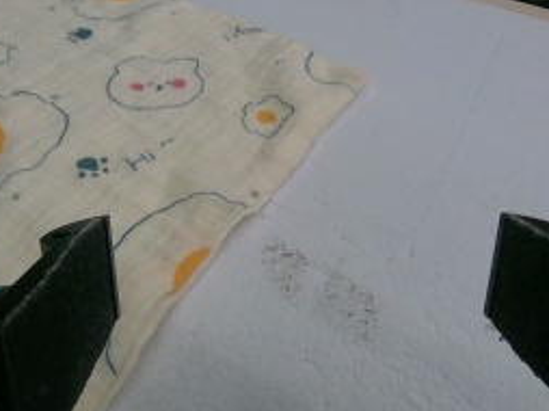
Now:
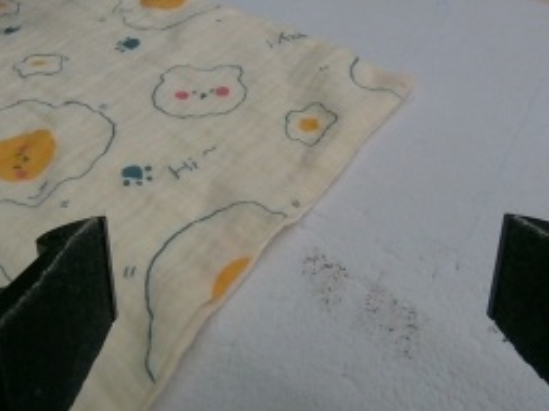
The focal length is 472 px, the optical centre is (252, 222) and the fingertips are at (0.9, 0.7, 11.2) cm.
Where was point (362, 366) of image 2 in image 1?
[323, 351]
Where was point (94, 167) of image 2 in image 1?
[46, 159]
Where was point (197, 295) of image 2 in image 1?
[158, 285]
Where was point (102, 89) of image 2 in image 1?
[54, 80]
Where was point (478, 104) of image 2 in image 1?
[428, 99]
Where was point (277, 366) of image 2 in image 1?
[240, 354]
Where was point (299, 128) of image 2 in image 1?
[256, 120]
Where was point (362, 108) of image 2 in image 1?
[317, 101]
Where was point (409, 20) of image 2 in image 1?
[361, 17]
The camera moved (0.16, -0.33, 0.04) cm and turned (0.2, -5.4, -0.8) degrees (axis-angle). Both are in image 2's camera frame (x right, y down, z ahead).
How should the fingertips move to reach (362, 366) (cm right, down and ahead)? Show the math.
In image 1: (323, 351)
Lens distortion: small
With the camera's turn undone = (323, 351) rotated by (-0.2, 5.4, 0.8) degrees = (368, 357)
Parallax in y = 357 − 366 = -9 px, too small to triangulate
Depth ≈ 15.4 cm
Right of the camera = (x − centre x) × depth ÷ focal length = (362 − 252) × 15.4 ÷ 472 = 3.6 cm
Down from the camera = (y − centre y) × depth ÷ focal length = (366 − 222) × 15.4 ÷ 472 = 4.7 cm
From the fingertips = (right, down, depth) − fingertips = (3.6, 4.7, 15.4) − (0.9, 0.7, 11.2) = (2.7, 4.0, 4.2) cm
Would the fingertips close on that exact spot? no
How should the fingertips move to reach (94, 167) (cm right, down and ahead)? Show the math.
In image 1: (46, 159)
Lens distortion: small
With the camera's turn undone = (46, 159) rotated by (-0.2, 5.4, 0.8) degrees = (98, 160)
Parallax in y = 160 − 167 = -7 px, too small to triangulate
Depth ≈ 22.1 cm
Right of the camera = (x − centre x) × depth ÷ focal length = (94 − 252) × 22.1 ÷ 472 = -7.4 cm
Down from the camera = (y − centre y) × depth ÷ focal length = (167 − 222) × 22.1 ÷ 472 = -2.6 cm
From the fingertips = (right, down, depth) − fingertips = (-7.4, -2.6, 22.1) − (0.9, 0.7, 11.2) = (-8.3, -3.3, 10.9) cm
Would the fingertips close on that exact spot? no
